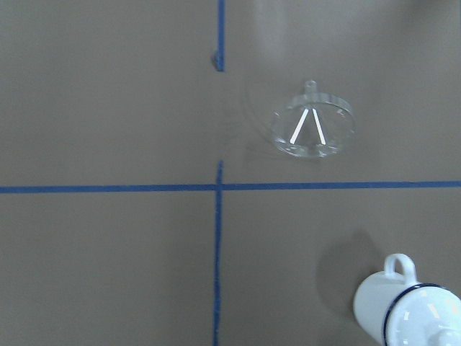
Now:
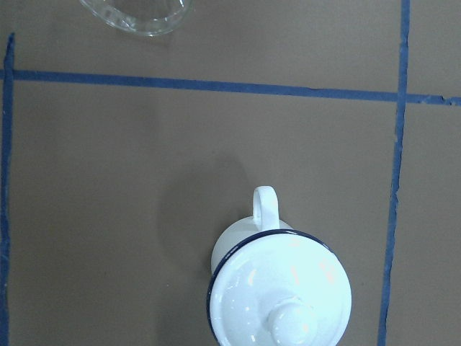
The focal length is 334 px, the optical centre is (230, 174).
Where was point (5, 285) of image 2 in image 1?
[216, 330]
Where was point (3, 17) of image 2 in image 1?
[214, 151]
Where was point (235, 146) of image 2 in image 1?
[365, 224]
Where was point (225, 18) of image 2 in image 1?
[353, 141]
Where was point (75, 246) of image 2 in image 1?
[264, 299]
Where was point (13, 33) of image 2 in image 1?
[221, 160]
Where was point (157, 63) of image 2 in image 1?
[312, 173]
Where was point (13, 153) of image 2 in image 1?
[223, 238]
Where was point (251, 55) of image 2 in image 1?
[370, 163]
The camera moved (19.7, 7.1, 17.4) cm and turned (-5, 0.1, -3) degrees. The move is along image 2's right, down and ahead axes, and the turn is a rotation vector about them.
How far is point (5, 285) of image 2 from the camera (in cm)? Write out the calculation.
In image 1: (216, 330)
Lens distortion: small
With the camera's turn undone = (216, 330) rotated by (5, -0.1, 3) degrees = (209, 295)
Shift in x = 209 - 5 = 204 px
Pixels from centre = 209 - 230 = -21 px
Depth = (focal length * move right - pixels from centre * move ahead) / shift = (334 * 19.7 - (-21) * 17.4) / 204 = (6579.8 - (-365.4)) / 204 = 6945.2 / 204 = 34.0 cm
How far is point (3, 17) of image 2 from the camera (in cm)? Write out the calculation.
In image 1: (214, 151)
Lens distortion: small
With the camera's turn undone = (214, 151) rotated by (5, -0.1, 3) degrees = (215, 121)
Shift in x = 215 - 3 = 212 px
Pixels from centre = 215 - 230 = -15 px
Depth = (focal length * move right - pixels from centre * move ahead) / shift = (334 * 19.7 - (-15) * 17.4) / 212 = (6579.8 - (-261)) / 212 = 6840.8 / 212 = 32.3 cm
